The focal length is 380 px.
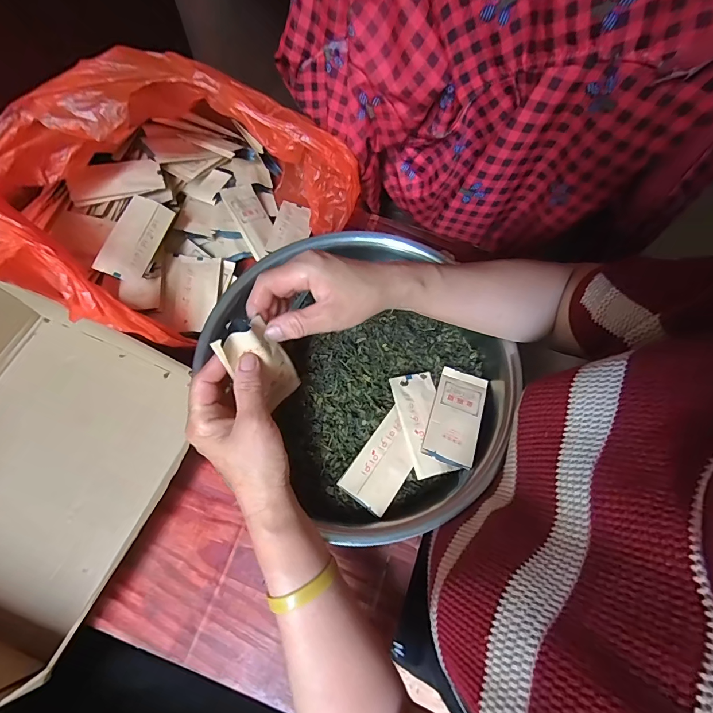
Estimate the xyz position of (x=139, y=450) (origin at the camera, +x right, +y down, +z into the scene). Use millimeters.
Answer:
(-260, 113, 462)

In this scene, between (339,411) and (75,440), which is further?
(75,440)

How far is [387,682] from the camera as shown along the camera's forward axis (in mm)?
282

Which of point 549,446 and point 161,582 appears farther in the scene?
point 161,582

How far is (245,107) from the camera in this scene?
433 millimetres

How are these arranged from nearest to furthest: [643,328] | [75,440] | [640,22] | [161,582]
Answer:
[643,328], [640,22], [161,582], [75,440]

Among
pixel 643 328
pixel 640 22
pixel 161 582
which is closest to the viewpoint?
pixel 643 328

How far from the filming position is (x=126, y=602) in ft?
1.32

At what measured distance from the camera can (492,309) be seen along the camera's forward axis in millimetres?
373

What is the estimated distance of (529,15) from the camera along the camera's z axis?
355mm

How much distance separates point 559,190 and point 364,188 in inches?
9.78

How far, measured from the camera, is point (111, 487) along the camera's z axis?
44.7 cm

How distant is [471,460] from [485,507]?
2.56 inches

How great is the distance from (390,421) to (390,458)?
4.0 centimetres

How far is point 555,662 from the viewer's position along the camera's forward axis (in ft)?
0.62

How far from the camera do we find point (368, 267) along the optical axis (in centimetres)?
32.9

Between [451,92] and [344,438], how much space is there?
1.234 feet

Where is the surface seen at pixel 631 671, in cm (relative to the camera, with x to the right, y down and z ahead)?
(12.4, 14.2, 17.3)

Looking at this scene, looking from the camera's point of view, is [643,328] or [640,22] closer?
[643,328]

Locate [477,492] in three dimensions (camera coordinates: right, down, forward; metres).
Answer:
(0.111, 0.125, 0.354)

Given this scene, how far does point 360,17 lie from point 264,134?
0.509 feet

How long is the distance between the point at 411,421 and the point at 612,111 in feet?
1.18

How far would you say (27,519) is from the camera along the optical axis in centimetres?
43.0
